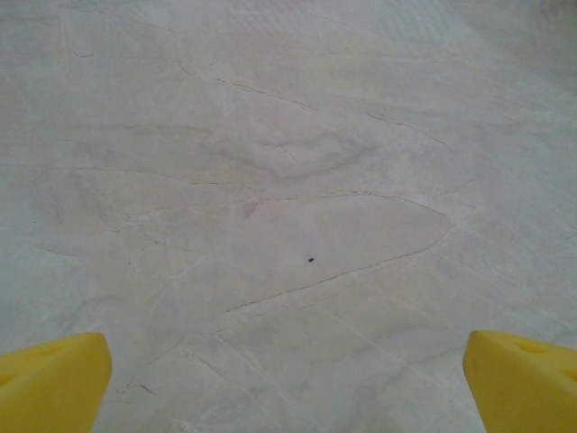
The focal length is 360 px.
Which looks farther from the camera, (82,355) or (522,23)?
(522,23)

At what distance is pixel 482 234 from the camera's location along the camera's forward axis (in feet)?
0.57

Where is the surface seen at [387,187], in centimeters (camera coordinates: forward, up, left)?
(18.7, 1.6, -5.5)

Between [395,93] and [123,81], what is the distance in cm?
17.9

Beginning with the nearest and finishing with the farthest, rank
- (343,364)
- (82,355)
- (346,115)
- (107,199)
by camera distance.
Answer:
1. (82,355)
2. (343,364)
3. (107,199)
4. (346,115)

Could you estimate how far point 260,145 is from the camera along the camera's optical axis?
0.20 metres

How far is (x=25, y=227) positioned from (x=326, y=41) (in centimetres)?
23.3

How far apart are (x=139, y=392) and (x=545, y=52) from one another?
34.4 centimetres

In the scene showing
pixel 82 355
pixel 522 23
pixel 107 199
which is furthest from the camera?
pixel 522 23

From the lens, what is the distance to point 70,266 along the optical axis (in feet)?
0.51

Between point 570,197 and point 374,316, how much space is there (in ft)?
0.44

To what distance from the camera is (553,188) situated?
0.19 m

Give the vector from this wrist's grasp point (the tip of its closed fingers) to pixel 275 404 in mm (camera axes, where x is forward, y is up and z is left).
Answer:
(34, -32, 4)

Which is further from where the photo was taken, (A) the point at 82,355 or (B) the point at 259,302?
(B) the point at 259,302

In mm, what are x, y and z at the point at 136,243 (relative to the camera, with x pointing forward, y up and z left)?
(163, -12, 68)

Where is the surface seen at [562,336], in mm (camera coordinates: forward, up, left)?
(145, -49, -116)

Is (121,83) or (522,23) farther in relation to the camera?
(522,23)

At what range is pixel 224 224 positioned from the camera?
0.559ft

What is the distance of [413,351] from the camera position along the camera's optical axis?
0.459 ft

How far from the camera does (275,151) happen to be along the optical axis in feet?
0.66

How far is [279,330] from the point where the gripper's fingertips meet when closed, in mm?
51

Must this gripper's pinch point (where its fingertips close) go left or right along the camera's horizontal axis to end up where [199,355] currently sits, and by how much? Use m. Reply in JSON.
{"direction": "left", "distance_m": 0.033}

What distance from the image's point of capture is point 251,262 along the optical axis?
159mm

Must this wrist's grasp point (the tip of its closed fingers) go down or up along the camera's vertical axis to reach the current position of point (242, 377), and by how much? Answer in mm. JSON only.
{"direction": "down", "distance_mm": 25}

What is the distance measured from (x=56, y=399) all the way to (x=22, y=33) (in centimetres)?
29.4

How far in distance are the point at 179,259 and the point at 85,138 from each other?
0.331 ft

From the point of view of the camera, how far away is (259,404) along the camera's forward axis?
12.7 cm
